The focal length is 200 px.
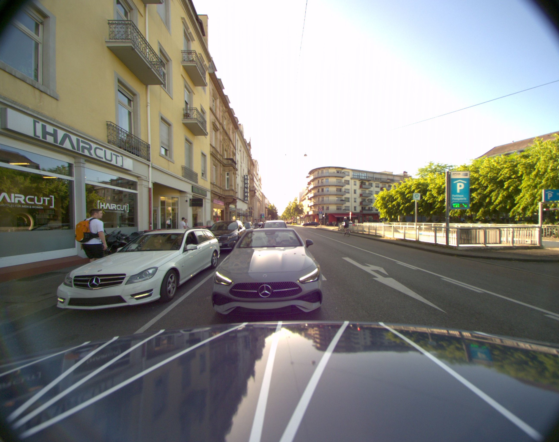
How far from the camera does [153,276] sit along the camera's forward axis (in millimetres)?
3631

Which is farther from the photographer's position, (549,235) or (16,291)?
(549,235)

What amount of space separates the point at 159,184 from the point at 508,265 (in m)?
16.0

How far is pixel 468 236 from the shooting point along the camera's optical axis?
9538 millimetres

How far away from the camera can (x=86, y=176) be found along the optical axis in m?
6.98

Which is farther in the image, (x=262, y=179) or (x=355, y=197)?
(x=262, y=179)

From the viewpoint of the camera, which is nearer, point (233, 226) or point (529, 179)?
point (233, 226)

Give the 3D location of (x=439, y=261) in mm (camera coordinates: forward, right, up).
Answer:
(7991, 6480, -1574)

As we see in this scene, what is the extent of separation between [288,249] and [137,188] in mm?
8835

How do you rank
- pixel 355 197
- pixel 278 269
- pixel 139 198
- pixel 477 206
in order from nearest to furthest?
pixel 278 269 → pixel 139 198 → pixel 477 206 → pixel 355 197

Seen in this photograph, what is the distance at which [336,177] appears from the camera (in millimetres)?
61467

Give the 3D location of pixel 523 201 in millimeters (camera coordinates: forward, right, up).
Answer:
(14662, 18155, 1582)

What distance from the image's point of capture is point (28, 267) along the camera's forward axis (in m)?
5.43

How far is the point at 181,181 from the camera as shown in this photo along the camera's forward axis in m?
13.4

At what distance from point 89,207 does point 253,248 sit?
4120 cm

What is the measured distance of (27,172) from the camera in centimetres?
537

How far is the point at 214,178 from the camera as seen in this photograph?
2076 cm

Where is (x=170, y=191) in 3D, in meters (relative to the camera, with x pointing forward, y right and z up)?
(13.64, -7.63, 2.22)

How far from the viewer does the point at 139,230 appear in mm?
9592

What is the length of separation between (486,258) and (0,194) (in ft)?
67.9

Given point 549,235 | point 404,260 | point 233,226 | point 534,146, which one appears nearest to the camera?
point 404,260

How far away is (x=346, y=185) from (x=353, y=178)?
11.9 ft

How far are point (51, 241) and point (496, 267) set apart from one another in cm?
1477
